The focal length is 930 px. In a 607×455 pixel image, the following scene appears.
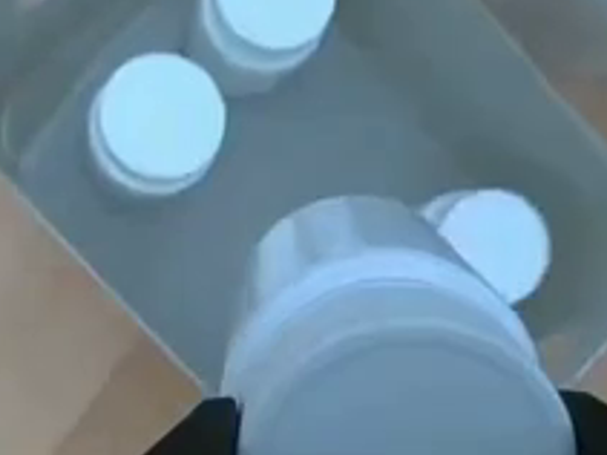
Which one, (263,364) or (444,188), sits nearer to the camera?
(263,364)

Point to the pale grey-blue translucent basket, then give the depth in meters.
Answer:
(12, 1), 0.265 meters

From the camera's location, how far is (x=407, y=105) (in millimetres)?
351

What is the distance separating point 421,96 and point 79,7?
12.4cm

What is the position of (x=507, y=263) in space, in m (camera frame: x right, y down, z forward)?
(0.062, 0.011, 0.283)

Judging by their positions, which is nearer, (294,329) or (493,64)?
(294,329)

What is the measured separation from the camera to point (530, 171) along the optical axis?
32.1 cm

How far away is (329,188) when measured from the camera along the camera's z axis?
13.59 inches

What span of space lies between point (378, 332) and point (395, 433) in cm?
1.0

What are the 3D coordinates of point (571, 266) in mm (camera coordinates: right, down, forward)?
(92, 14, 320)

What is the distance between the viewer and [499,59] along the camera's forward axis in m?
0.287

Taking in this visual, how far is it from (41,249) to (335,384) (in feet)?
0.812

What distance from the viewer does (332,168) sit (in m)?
0.346

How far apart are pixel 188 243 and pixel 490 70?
0.120m

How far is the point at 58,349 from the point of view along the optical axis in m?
0.321

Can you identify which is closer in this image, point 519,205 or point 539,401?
point 539,401

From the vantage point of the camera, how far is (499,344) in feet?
0.308

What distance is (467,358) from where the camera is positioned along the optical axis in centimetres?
9.3
